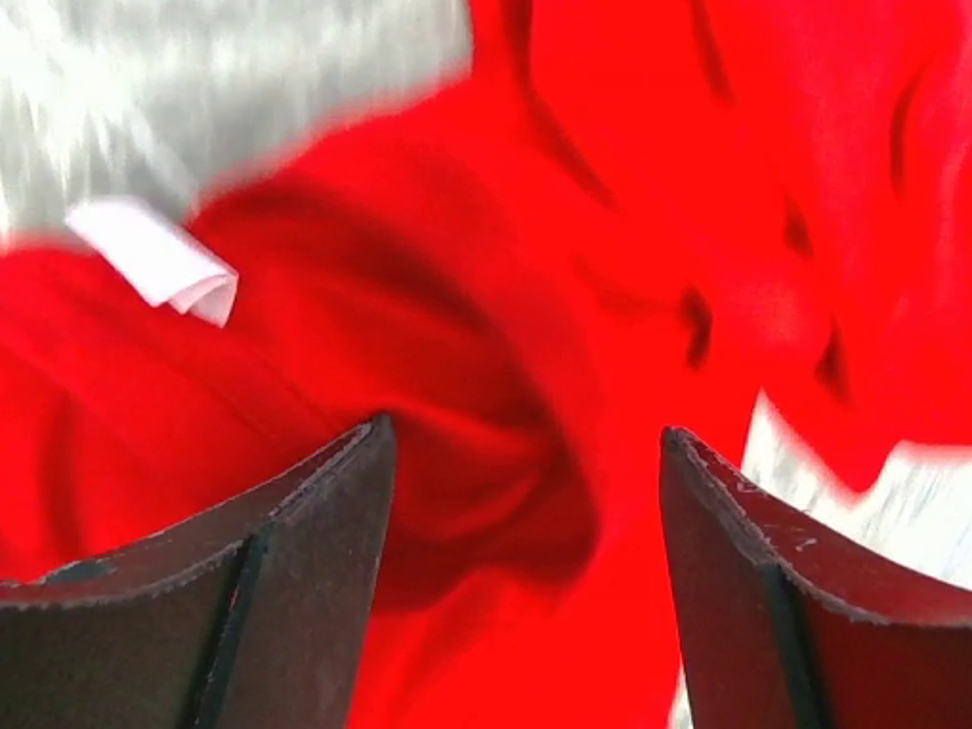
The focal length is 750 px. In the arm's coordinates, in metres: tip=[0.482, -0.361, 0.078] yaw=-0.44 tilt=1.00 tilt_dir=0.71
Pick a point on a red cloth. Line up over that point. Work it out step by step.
Red cloth: at (717, 174)
Where the gripper would land: (484, 431)
Offset right in the picture ≈ 0.071 m
Offset up in the picture ≈ 0.065 m
Picture right, in the arm's axes = (cos(yaw), sin(yaw)) = (cos(-0.44), sin(-0.44)) = (0.905, -0.426)
Picture up, in the arm's axes = (-sin(yaw), cos(yaw)) = (0.426, 0.905)
Move = offset right × picture right + offset up × picture up = 0.071 × (0.905, -0.426) + 0.065 × (0.426, 0.905) = (0.092, 0.029) m
Goal = tip + move = (0.482, -0.361) + (0.092, 0.029) = (0.574, -0.332) m
Length of the move = √(0.092² + 0.029²) = 0.096 m
Lined up before the move (within 0.02 m)? 0.096 ≥ 0.02, so no
